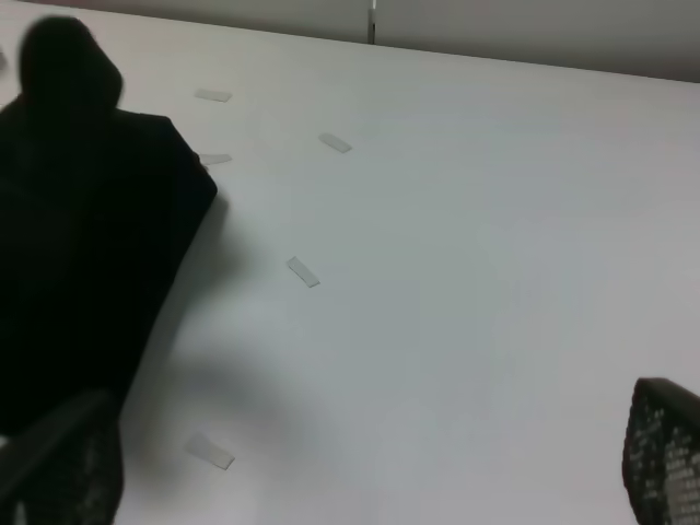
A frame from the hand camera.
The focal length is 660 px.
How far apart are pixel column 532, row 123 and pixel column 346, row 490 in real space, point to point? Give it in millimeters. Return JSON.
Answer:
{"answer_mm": 366}
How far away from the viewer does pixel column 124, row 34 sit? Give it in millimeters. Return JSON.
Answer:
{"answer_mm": 682}
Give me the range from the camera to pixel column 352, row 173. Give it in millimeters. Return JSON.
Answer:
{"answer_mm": 533}
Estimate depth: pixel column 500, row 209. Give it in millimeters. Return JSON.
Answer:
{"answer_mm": 505}
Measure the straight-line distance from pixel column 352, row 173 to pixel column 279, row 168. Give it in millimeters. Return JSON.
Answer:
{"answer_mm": 59}
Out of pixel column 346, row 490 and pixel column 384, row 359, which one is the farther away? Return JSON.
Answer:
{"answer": "pixel column 384, row 359"}
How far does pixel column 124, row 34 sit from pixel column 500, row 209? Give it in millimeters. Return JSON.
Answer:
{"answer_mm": 431}
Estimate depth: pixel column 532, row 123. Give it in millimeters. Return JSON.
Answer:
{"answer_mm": 579}
